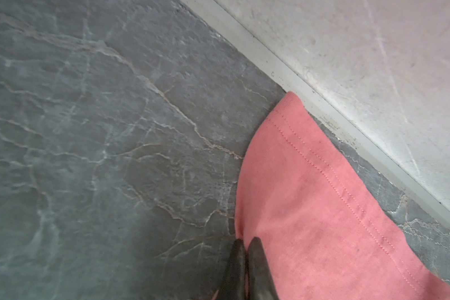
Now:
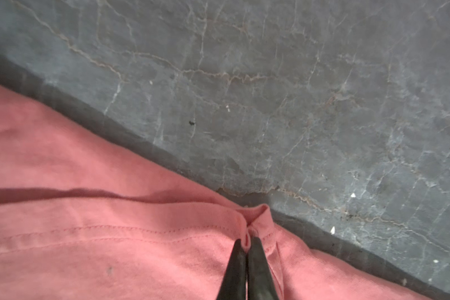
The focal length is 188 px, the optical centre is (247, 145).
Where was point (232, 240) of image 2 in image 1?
moved
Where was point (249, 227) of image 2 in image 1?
moved
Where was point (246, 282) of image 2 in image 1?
on the gripper
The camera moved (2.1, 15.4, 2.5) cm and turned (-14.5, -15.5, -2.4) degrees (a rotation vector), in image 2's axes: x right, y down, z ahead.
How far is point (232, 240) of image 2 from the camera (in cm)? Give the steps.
In image 1: it moved, so can't triangulate
Depth ≈ 9.4 cm
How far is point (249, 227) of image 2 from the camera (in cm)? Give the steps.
In image 1: it moved, so can't triangulate
Depth ≈ 9.5 cm
